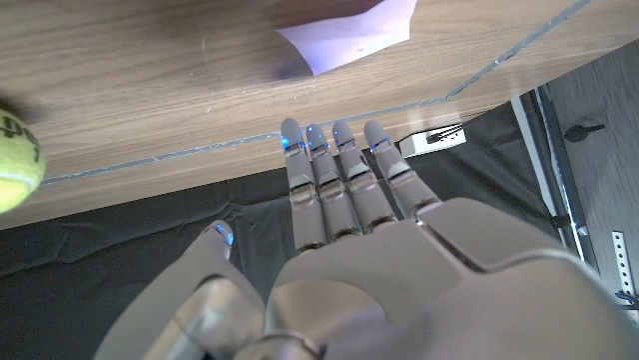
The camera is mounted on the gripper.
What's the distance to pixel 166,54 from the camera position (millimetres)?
about 136 mm
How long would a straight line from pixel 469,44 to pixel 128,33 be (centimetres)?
about 26.3 cm
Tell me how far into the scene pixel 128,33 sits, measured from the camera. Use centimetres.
about 11.6 cm
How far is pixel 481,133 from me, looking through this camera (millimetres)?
about 606 mm
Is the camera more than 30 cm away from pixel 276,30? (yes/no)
no
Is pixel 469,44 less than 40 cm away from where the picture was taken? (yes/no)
yes
